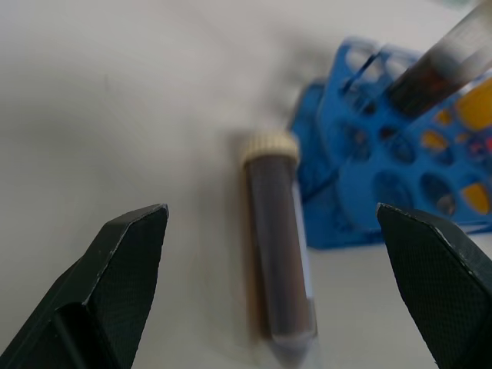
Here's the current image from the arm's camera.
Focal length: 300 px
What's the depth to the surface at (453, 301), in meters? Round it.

0.06 m

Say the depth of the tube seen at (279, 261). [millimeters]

153 mm

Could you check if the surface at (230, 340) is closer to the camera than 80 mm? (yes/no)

no

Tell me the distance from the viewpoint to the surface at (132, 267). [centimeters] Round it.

7 cm

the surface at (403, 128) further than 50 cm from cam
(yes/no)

no

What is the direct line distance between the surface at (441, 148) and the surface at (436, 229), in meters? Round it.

0.17 m

